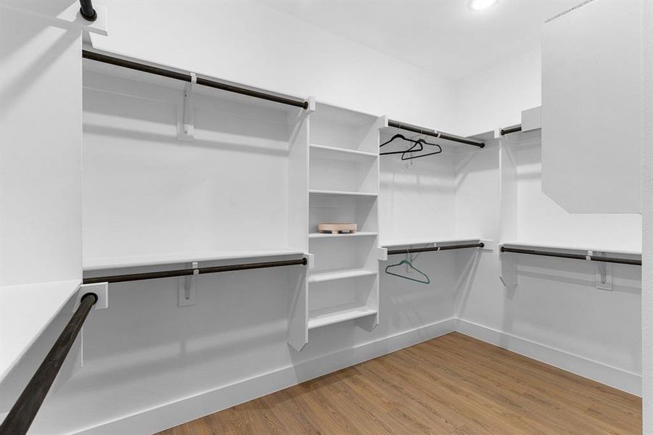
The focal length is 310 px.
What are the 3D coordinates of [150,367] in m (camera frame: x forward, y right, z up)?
(1.81, -1.03, -0.88)

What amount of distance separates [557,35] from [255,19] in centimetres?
198

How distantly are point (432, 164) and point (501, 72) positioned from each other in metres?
1.09

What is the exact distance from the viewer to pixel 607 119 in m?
0.71

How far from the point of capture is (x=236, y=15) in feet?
6.88

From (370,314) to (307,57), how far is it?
80.5 inches

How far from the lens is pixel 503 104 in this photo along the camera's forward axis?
3031 millimetres

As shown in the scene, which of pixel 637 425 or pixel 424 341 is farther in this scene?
pixel 424 341

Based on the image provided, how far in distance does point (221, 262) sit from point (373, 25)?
7.02 feet

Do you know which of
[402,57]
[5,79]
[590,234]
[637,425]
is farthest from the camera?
[402,57]

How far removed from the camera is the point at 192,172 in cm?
195

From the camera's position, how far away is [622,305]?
232 cm

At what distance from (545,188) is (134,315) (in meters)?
2.03

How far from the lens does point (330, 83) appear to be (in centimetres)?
254

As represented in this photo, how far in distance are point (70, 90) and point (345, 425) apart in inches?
81.9

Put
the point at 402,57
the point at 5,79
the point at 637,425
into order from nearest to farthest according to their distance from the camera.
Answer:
the point at 5,79
the point at 637,425
the point at 402,57

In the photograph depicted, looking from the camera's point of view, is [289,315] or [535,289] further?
[535,289]

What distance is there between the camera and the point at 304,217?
208cm

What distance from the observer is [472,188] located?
3.24 m

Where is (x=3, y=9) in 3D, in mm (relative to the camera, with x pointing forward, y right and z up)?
(820, -855, 550)

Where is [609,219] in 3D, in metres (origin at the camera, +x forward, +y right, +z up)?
(2.38, 2.18, -0.01)

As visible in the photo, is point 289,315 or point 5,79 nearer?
point 5,79

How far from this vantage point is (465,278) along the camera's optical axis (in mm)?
3332
